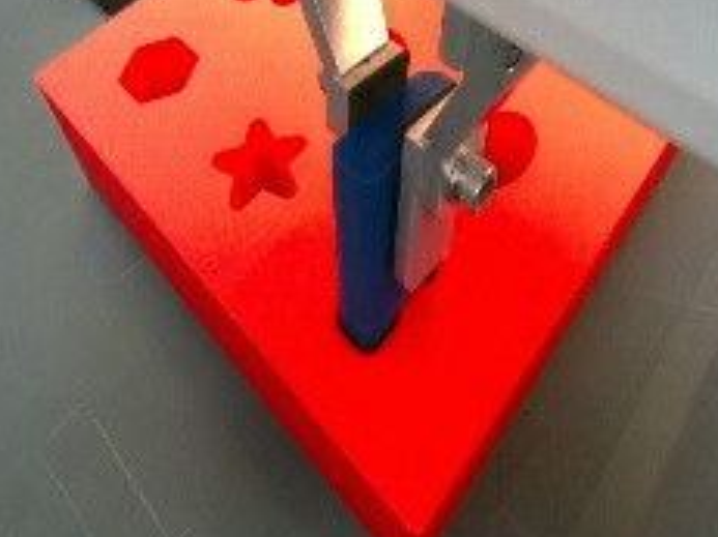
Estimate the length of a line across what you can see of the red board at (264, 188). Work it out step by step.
True span ≈ 23.2 cm
Opposite edges: (56, 60), (542, 360)
Apparent span = √((542 − 56)² + (360 − 60)²) = 571 px
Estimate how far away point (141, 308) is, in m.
0.23
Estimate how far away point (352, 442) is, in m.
0.14
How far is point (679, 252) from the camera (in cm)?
23.0
